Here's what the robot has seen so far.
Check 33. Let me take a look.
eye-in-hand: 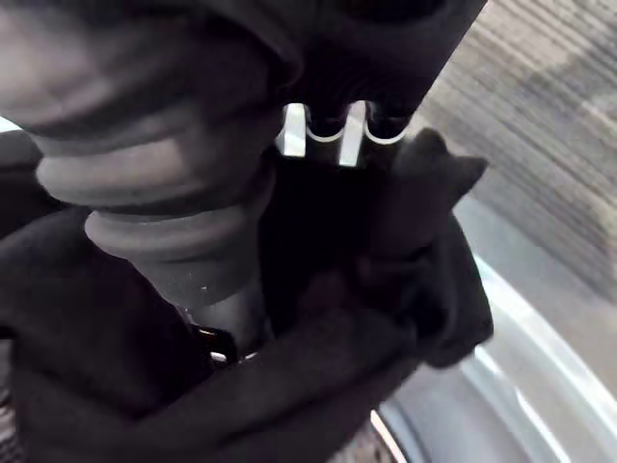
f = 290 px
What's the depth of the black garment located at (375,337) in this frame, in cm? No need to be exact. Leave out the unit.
9

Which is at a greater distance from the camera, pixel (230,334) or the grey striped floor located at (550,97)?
grey striped floor located at (550,97)

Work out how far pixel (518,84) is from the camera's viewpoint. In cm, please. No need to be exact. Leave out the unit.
29

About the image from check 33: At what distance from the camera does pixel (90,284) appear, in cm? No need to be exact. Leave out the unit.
10

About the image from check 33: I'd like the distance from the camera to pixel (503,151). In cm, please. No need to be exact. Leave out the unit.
32

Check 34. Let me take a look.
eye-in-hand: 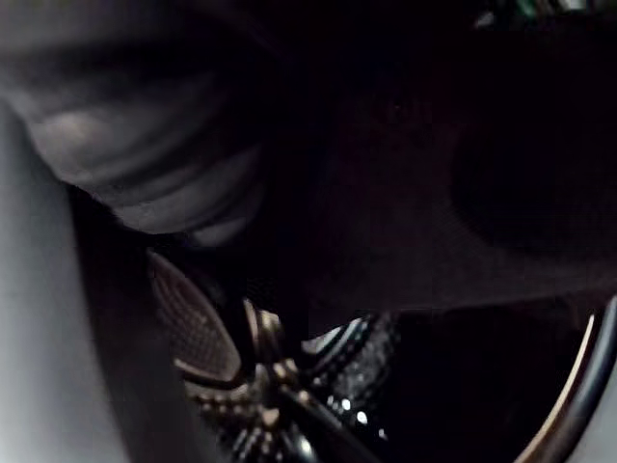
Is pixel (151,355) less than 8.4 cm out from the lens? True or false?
true

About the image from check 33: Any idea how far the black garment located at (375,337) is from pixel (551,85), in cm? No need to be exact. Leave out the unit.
35

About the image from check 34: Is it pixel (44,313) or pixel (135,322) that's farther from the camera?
pixel (44,313)

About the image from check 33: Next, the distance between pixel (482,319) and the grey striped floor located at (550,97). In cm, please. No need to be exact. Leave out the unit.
29

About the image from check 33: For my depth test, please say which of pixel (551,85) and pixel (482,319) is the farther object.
pixel (551,85)

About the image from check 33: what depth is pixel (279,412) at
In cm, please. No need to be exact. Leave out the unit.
8

